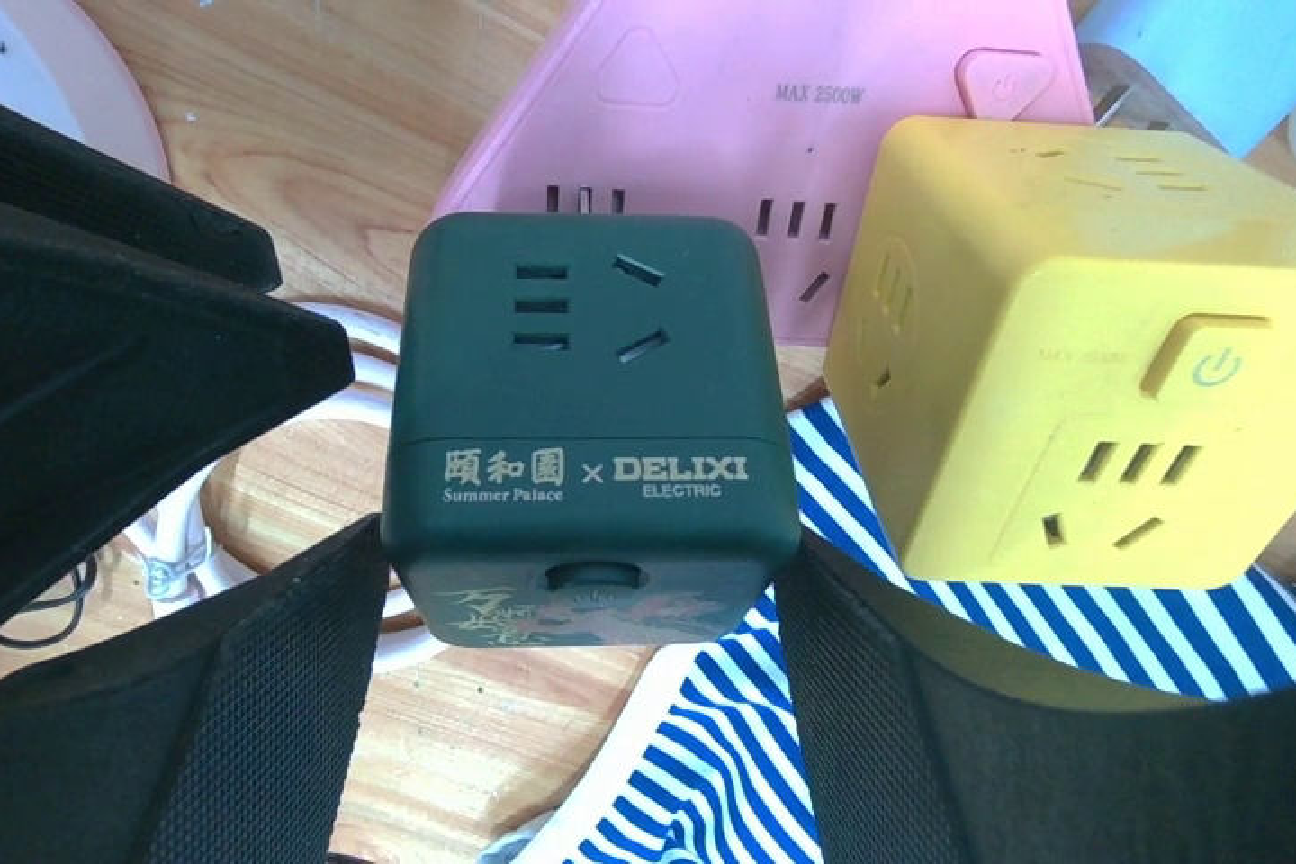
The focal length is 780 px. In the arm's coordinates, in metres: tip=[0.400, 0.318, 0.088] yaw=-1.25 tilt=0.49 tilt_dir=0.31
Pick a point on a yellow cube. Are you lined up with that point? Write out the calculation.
Yellow cube: at (1102, 364)
Spot straight below the gripper: (579, 529)
Offset right in the picture ~ 0.072 m
Offset up in the picture ~ 0.042 m
Picture right, in the arm's axes = (cos(yaw), sin(yaw)) = (cos(-1.25), sin(-1.25)) = (0.315, -0.949)
Picture up, in the arm's axes = (-sin(yaw), cos(yaw)) = (0.949, 0.315)
Move = offset right * picture right + offset up * picture up = 0.072 * (0.315, -0.949) + 0.042 * (0.949, 0.315) = (0.063, -0.055) m
New position = tip + move = (0.400, 0.318) + (0.063, -0.055) = (0.463, 0.263) m
Distance to move = sqrt(0.063**2 + (-0.055)**2) = 0.084 m
Lined up (within 0.02 m)? 0.084 >= 0.02, so no
